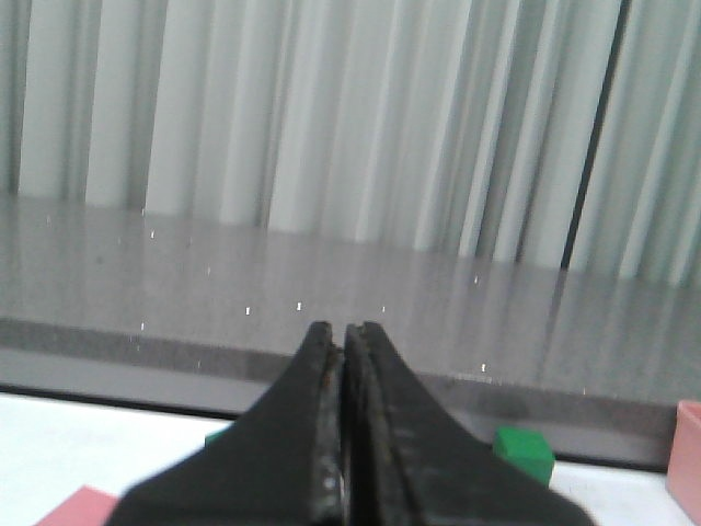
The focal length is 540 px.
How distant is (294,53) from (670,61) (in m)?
0.788

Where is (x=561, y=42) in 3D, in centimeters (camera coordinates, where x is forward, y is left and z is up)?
(114.9, -44.6, 41.7)

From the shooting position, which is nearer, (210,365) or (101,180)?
(210,365)

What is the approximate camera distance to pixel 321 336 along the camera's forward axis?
120 millimetres

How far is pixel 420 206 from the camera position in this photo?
1203 millimetres

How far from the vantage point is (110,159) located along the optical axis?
3.941 feet

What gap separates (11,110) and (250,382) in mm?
973

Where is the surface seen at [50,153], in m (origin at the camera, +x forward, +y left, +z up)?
(1.207, 0.669, 0.189)

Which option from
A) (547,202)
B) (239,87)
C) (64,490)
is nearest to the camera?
(64,490)

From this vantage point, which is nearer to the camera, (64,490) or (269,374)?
(64,490)

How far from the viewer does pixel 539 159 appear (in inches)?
47.29

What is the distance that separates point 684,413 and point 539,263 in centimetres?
68.4

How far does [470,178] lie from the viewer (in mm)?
1199

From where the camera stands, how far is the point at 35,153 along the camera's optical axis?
3.932 ft

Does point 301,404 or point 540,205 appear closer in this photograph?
point 301,404

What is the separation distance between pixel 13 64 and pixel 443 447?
1.389 metres

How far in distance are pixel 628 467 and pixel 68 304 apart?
681 mm

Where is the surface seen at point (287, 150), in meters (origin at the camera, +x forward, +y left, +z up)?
(1.181, 0.140, 0.194)

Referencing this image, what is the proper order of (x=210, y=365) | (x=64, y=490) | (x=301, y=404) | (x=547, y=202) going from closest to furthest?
(x=301, y=404)
(x=64, y=490)
(x=210, y=365)
(x=547, y=202)

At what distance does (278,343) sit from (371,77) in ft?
2.368

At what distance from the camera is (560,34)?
1143 mm

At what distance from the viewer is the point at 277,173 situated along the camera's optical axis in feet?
3.961

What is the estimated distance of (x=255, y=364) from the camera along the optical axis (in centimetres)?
59.6
